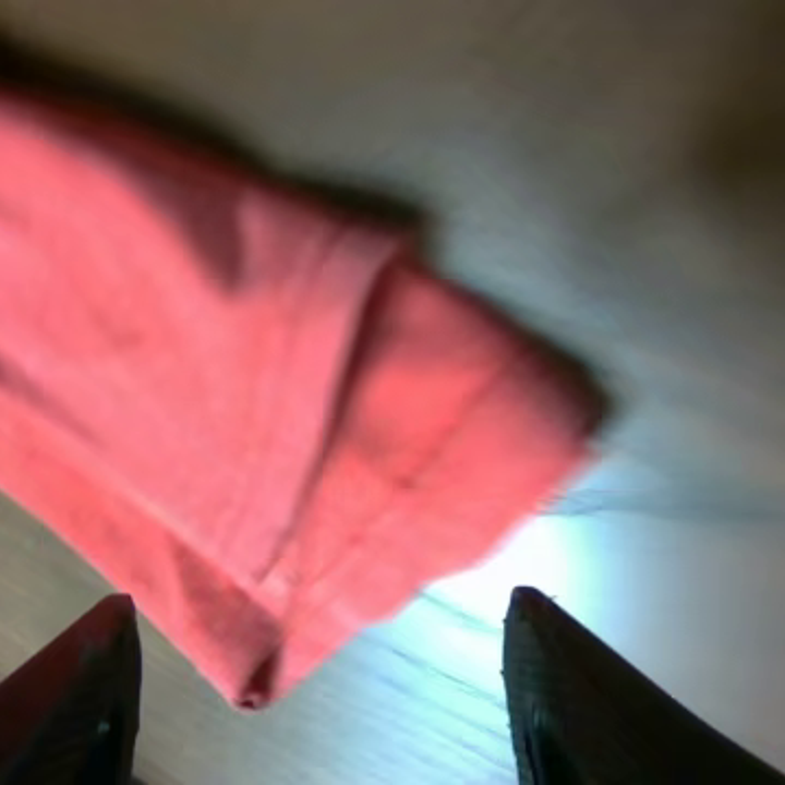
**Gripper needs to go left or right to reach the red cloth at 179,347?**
left

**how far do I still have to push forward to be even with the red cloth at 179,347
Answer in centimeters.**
9.7

